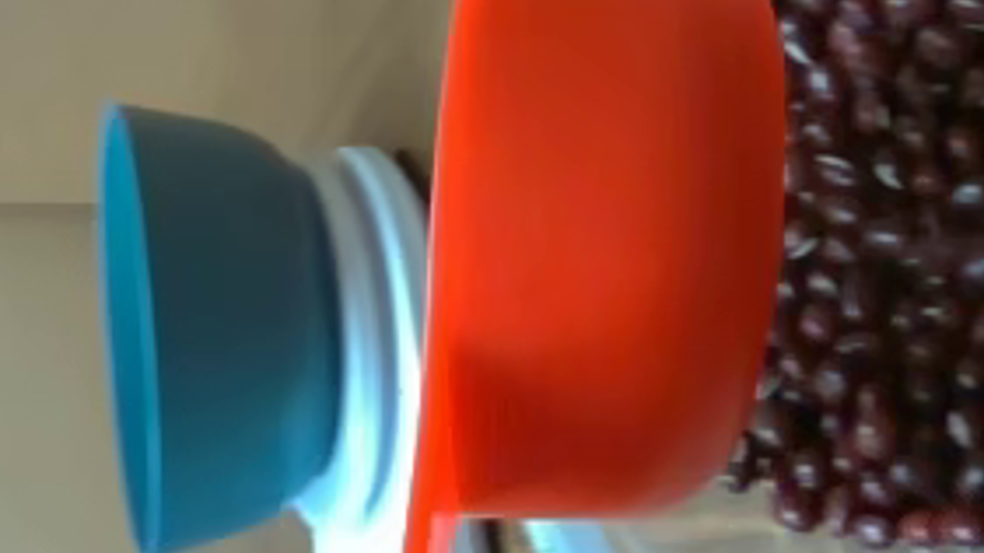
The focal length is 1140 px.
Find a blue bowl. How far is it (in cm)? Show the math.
Pixel: (211, 211)
Endpoints: (208, 124), (237, 529)
Size in the image = sqrt((237 - 208)^2 + (529 - 124)^2) = 406 px
Physical size: about 13.7 cm
Depth = focal length * physical size / size in the image = 1140 * 13.7 / 406 = 38.5 cm
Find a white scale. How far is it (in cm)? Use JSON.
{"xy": [351, 505], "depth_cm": 39.9}
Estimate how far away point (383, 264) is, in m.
0.380
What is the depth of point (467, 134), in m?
0.089
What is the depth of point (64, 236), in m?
1.185
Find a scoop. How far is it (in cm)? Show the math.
Pixel: (607, 152)
Endpoints: (421, 384), (742, 412)
Size in the image = sqrt((742 - 421)^2 + (412 - 384)^2) = 322 px
Physical size: about 2.6 cm
Depth = focal length * physical size / size in the image = 1140 * 2.6 / 322 = 9.2 cm
